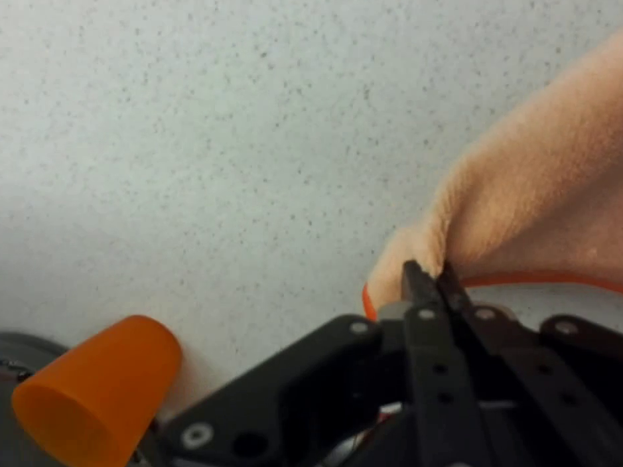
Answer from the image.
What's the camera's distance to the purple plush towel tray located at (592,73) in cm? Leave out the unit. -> Not in view.
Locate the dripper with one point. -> Not in the image.
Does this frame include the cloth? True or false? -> True.
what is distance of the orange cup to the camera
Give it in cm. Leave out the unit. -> 28.5
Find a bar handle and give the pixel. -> Not in frame.
